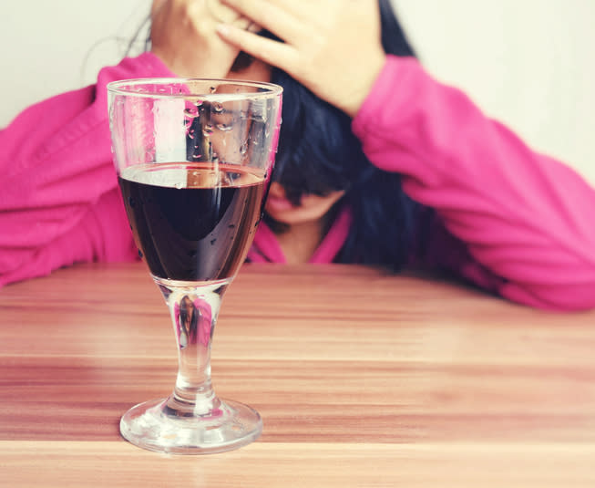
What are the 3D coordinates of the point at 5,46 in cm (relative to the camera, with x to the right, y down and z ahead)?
(-63, -43, 148)

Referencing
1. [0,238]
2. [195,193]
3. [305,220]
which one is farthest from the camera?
[305,220]

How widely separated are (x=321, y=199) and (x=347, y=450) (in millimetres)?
774

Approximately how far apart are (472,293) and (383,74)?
1.14 feet

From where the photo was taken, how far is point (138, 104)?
40cm

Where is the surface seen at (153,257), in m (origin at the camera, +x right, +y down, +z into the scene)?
(-0.09, 0.01, 0.44)

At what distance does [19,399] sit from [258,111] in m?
0.27

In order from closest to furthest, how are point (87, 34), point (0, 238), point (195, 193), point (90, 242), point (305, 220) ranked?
point (195, 193)
point (0, 238)
point (90, 242)
point (305, 220)
point (87, 34)

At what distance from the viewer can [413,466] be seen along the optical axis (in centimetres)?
42

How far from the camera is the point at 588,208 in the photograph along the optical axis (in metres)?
0.96

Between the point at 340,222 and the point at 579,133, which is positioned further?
the point at 579,133

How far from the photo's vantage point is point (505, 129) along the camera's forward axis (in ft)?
3.24

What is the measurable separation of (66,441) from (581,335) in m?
0.53

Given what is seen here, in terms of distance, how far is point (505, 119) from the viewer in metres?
1.70

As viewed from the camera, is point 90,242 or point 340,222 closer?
point 90,242

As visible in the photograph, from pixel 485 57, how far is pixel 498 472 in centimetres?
140

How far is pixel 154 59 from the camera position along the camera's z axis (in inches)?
38.2

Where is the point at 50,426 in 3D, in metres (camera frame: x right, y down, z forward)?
(-0.16, 0.12, 0.45)

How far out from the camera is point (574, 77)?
1677 mm

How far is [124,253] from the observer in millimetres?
1126

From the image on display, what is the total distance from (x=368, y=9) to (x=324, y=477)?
86cm

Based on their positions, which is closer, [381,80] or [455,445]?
[455,445]

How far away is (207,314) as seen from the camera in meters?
0.46
